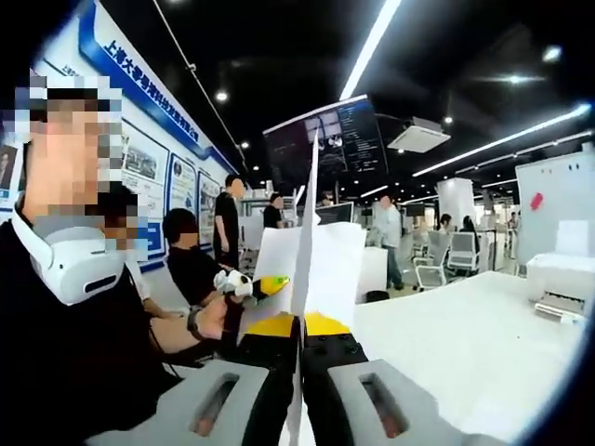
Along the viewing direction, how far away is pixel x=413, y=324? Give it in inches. Looks like 17.1 in.
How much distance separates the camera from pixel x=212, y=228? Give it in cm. 296.0 cm, roughly.
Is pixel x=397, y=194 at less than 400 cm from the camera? nope
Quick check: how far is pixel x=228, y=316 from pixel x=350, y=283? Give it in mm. Looks like 239 mm.
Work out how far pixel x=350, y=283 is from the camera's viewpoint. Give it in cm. Close to 24.9 cm.
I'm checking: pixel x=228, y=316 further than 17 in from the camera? nope
